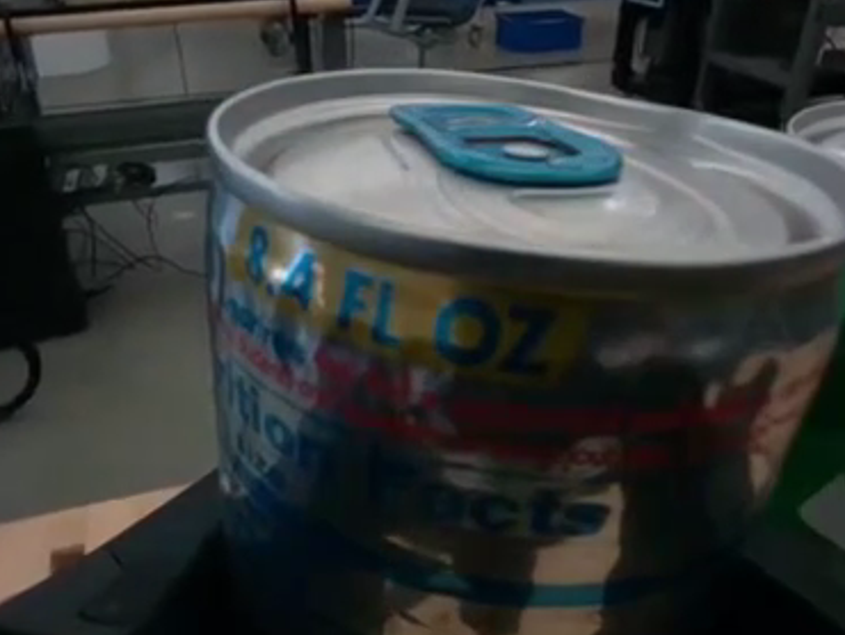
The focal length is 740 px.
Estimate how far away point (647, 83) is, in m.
3.734
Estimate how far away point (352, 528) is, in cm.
6.3
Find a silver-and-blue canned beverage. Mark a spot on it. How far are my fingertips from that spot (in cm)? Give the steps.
Where the fingertips would meet: pixel (454, 499), depth ≈ 11.0 cm
Silver-and-blue canned beverage: pixel (530, 261), depth ≈ 5.0 cm
Ahead = object depth − fingertip depth = 5.0 − 11.0 = -6.0 cm
Right of the fingertips ≈ 0.0 cm
Down from the fingertips ≈ -2.6 cm
Distance = √(ahead² + right² + down²) = √((-6.0)² + 0.0² + (-2.6)²) = 6.5 cm
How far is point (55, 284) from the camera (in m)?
2.135
